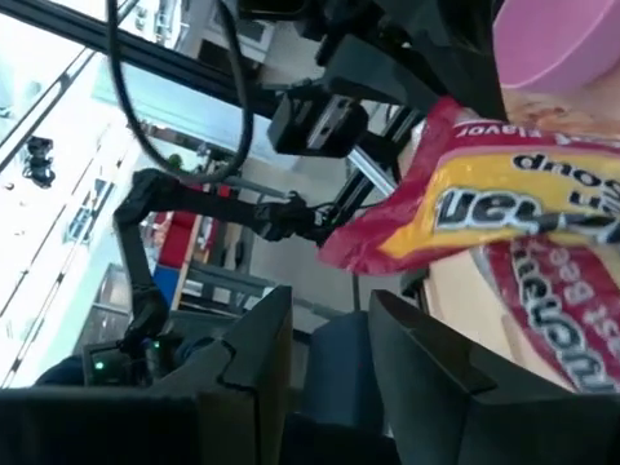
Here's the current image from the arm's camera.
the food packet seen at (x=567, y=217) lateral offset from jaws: 5 cm to the right
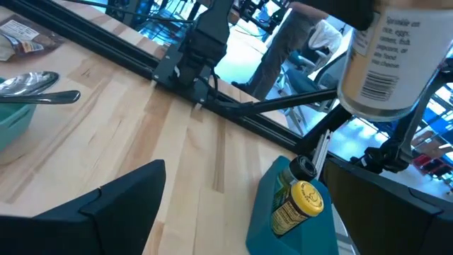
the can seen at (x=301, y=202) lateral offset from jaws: 9 cm to the right
